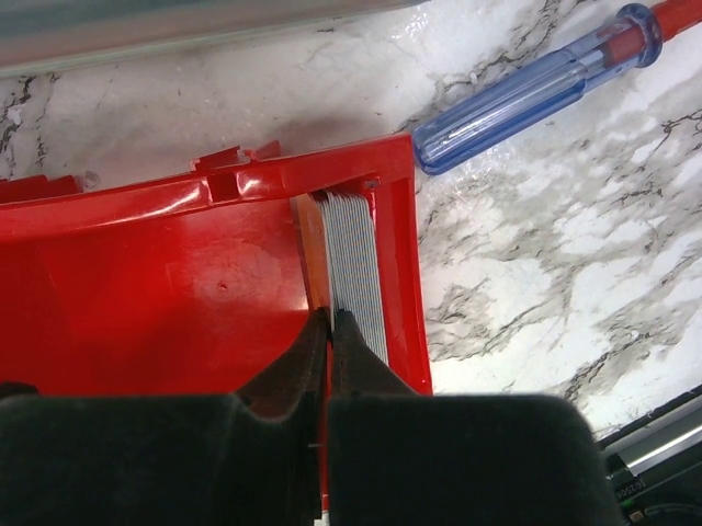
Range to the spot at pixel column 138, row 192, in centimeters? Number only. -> 11.3
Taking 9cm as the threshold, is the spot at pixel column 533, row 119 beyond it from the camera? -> Yep
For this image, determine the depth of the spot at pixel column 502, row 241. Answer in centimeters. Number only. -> 20.1
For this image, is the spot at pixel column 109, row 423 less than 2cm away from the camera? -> Nope
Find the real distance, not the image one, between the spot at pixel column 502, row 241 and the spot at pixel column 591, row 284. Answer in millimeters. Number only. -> 52
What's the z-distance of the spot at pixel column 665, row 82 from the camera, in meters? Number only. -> 0.179
